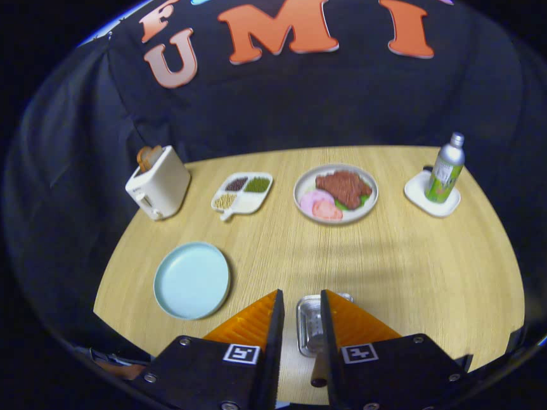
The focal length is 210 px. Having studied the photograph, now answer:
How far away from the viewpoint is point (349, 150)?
635 millimetres

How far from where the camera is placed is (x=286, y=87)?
1.928ft

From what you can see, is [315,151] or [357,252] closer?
[357,252]

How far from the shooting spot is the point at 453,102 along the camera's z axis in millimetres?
407

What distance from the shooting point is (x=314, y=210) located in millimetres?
449

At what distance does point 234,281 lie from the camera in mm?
388

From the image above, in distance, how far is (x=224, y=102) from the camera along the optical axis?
0.70 metres

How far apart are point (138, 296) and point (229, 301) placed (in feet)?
0.94

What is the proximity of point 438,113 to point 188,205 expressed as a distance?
2.998ft

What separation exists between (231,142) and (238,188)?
385 mm

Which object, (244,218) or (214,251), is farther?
(244,218)

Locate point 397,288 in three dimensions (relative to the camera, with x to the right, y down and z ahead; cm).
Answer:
(20.7, 16.5, 28.4)

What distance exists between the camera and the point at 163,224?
0.60 m

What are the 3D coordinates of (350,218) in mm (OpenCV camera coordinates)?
(154, 31, 399)

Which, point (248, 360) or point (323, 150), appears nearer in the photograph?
point (248, 360)

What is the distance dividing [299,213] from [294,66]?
52.3 cm

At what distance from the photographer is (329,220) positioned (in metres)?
0.41

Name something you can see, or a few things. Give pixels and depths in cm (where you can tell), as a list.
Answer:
- toaster [158,183]: 53.2 cm
- metal holder [310,323]
- grey plate [336,193]: 46.0 cm
- white coaster [421,195]: 40.8 cm
- white divided dish [242,193]: 57.3 cm
- table [411,270]: 29.6 cm
